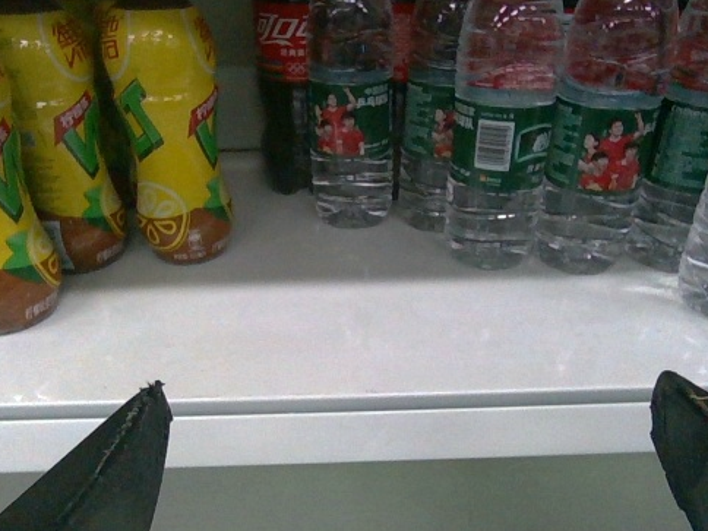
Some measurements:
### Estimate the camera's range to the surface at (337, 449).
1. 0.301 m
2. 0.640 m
1. 0.301 m

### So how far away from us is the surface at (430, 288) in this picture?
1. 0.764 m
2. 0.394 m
2. 0.394 m

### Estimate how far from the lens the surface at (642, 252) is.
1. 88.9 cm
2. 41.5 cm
2. 41.5 cm

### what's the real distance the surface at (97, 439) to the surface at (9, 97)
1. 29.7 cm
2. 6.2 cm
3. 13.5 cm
1. 29.7 cm

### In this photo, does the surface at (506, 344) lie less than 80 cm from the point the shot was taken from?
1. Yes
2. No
1. Yes

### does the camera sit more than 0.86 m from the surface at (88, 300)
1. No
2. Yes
1. No

